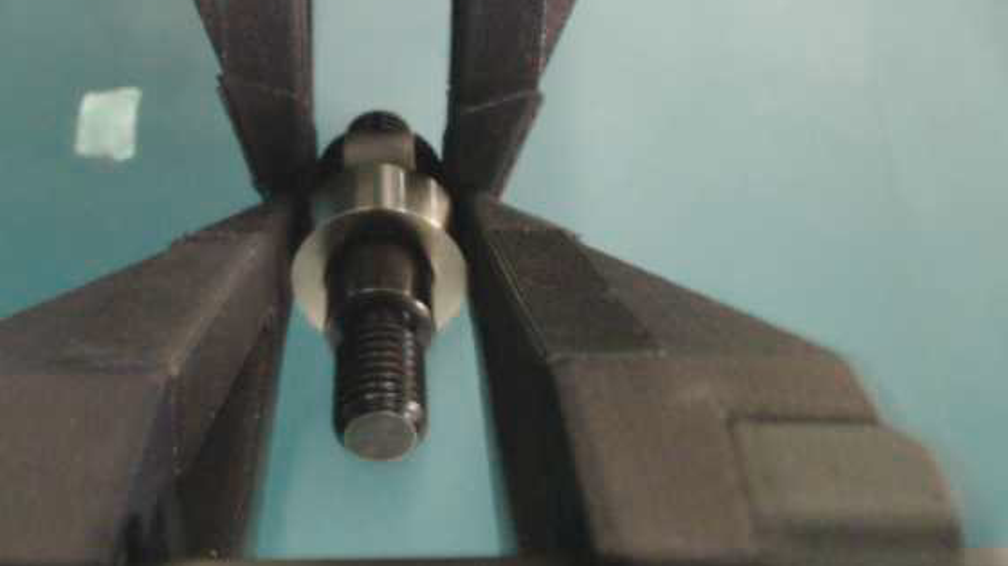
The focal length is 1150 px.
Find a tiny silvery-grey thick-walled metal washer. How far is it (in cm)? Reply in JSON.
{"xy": [381, 195], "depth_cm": 15.7}
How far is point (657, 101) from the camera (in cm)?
27.1
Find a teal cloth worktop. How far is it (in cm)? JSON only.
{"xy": [792, 65], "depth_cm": 28.3}
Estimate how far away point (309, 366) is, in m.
0.23
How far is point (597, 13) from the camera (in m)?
0.28
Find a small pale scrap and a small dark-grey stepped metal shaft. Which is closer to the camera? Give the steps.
Small pale scrap: at (109, 123), depth ≈ 24.4 cm
Small dark-grey stepped metal shaft: at (381, 372), depth ≈ 13.7 cm
Comparison: 13.7 < 24.4
Closer: small dark-grey stepped metal shaft
